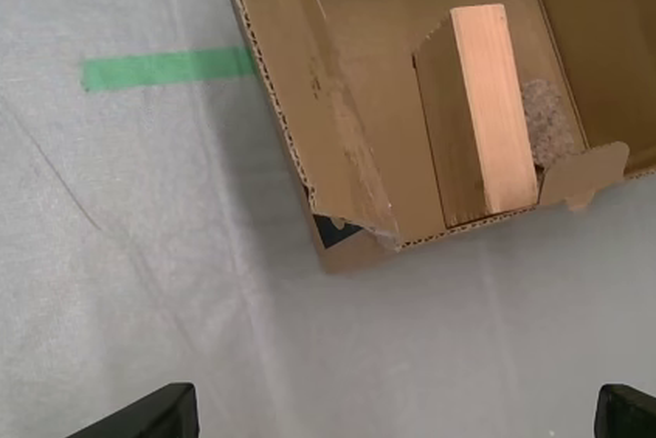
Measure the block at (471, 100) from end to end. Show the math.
Physical size ≈ 12.0 cm
Edges: (455, 10), (493, 214)
Size in the image = √((493 - 455)² + (214 - 10)²) = 208 px
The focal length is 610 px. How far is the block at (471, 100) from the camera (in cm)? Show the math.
Distance = focal length · physical size / size in the image = 610 · 12.0 / 208 = 35.2 cm
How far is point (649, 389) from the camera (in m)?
0.457
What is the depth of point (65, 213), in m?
0.333
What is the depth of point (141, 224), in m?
0.347
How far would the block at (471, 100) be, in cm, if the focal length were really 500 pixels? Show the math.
Distance = focal length · physical size / size in the image = 500 · 12.0 / 208 = 28.8 cm
